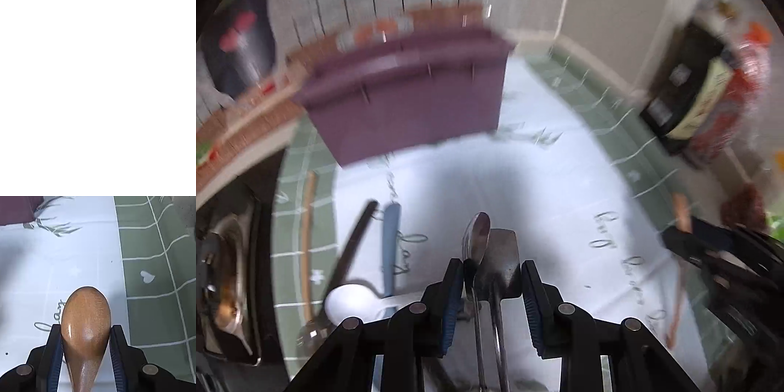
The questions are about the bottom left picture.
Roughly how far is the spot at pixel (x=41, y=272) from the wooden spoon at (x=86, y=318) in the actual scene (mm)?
122 millimetres
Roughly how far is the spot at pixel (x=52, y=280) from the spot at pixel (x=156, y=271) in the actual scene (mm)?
108 millimetres
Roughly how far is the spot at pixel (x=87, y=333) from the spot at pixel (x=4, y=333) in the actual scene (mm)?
111 millimetres
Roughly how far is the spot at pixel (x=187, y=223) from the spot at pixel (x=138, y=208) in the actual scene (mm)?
69 millimetres
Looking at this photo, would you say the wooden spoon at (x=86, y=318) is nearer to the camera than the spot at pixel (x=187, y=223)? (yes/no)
yes
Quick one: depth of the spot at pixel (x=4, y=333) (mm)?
179 millimetres
